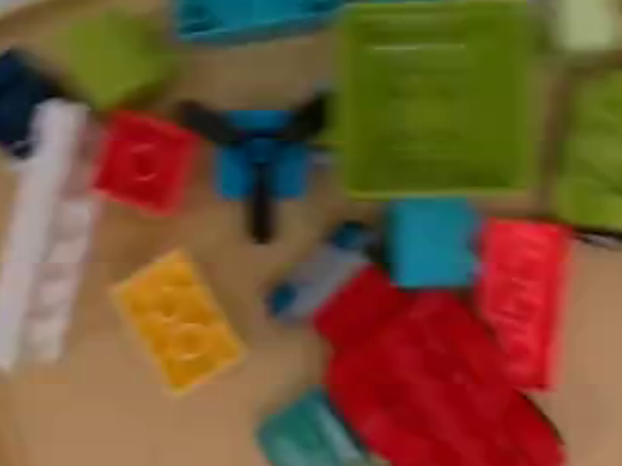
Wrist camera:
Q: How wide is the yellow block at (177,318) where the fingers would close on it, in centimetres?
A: 3.3 cm
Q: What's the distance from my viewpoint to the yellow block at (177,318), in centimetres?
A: 27.9 cm
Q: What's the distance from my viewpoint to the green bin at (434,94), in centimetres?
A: 26.5 cm
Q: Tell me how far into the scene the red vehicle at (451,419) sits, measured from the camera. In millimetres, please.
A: 267 mm
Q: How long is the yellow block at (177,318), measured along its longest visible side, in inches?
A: 1.9 in
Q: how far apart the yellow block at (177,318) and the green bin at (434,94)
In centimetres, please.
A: 12.3 cm
